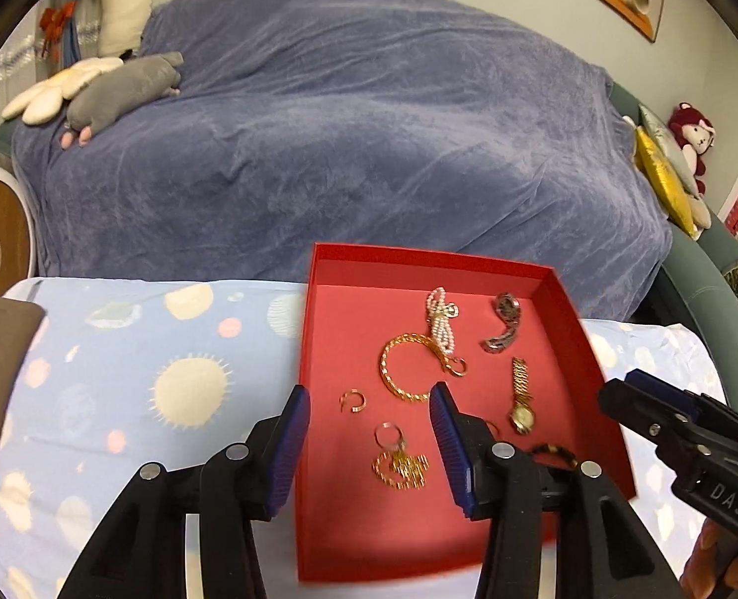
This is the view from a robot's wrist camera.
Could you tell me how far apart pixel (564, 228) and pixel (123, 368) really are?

902mm

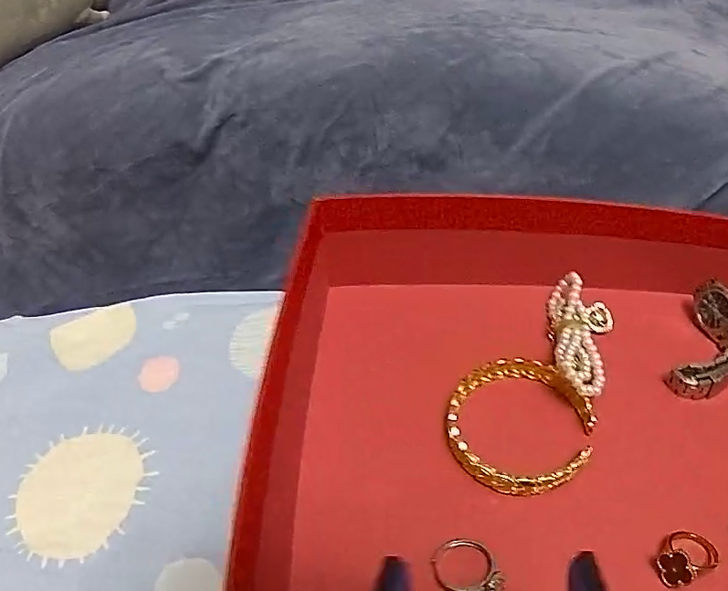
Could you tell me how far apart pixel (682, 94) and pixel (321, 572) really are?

656mm

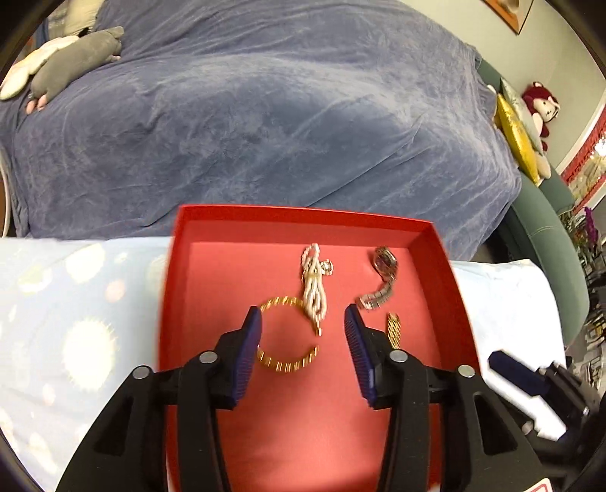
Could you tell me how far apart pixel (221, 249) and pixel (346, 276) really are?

118mm

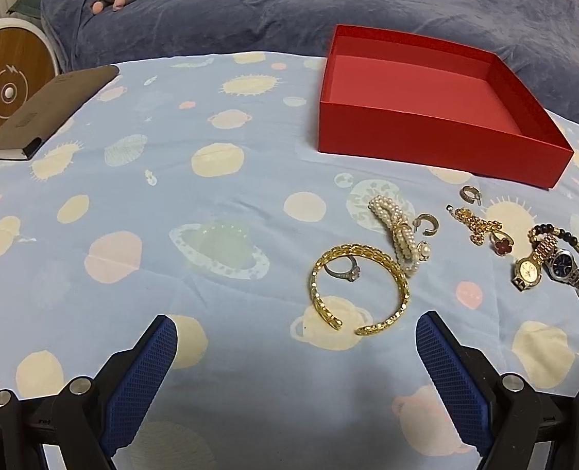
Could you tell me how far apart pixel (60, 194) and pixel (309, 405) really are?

274mm

